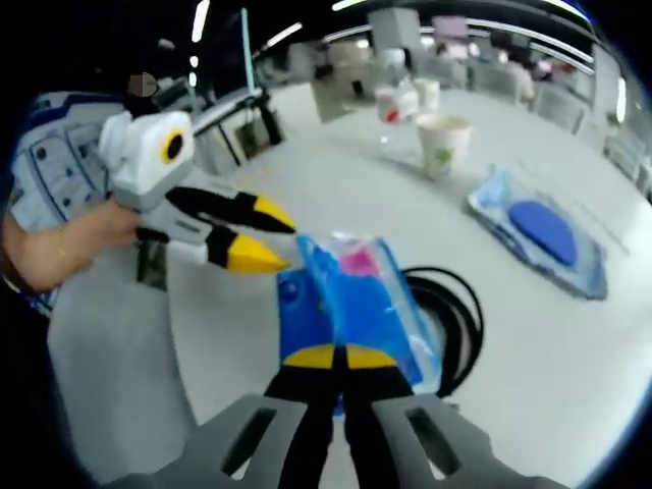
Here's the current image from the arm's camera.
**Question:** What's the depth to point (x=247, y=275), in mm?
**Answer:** 227 mm

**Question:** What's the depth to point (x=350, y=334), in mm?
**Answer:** 119 mm

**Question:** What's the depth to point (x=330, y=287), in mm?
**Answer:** 138 mm

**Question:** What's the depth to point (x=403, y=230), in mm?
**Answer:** 219 mm

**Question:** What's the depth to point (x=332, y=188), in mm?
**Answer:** 294 mm

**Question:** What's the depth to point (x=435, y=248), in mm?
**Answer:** 197 mm

